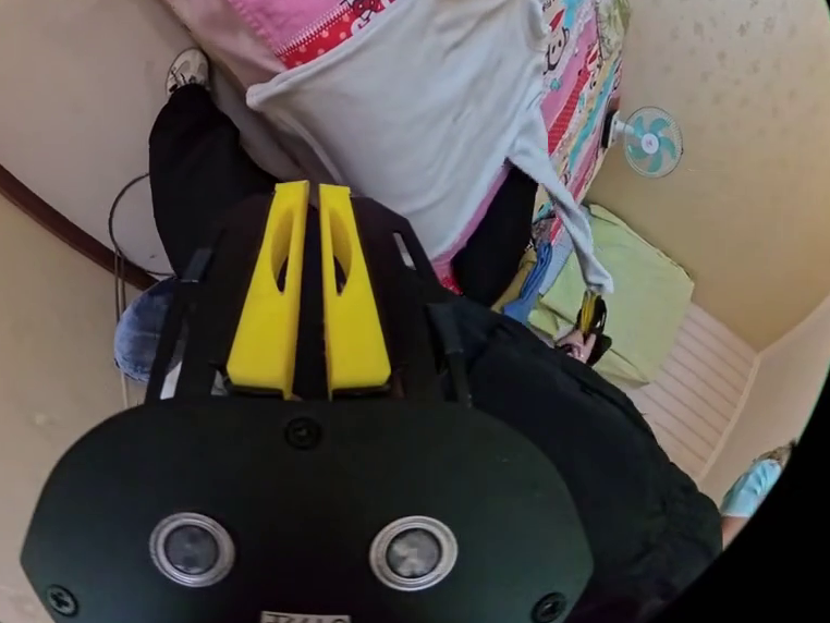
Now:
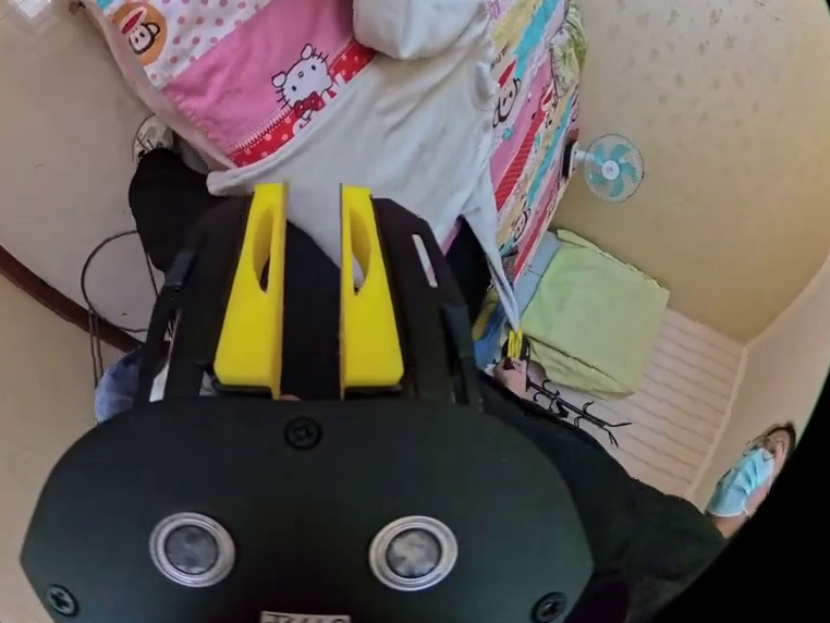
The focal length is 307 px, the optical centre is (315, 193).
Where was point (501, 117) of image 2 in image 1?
[550, 65]
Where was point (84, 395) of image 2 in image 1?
[105, 334]
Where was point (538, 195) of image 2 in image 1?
[578, 160]
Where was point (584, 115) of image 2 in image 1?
[626, 84]
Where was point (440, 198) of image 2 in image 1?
[491, 137]
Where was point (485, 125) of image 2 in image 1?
[536, 69]
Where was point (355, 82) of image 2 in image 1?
out of view
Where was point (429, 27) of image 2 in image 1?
out of view
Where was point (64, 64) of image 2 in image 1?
[96, 0]
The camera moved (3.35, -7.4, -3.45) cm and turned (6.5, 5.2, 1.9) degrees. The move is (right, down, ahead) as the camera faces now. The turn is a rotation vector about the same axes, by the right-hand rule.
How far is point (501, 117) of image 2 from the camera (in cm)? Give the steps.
In image 1: (550, 65)
Lens distortion: too large to triangulate
Depth ≈ 78.7 cm
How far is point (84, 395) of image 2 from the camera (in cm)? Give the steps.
In image 1: (105, 334)
Lens distortion: too large to triangulate
Depth ≈ 54.4 cm
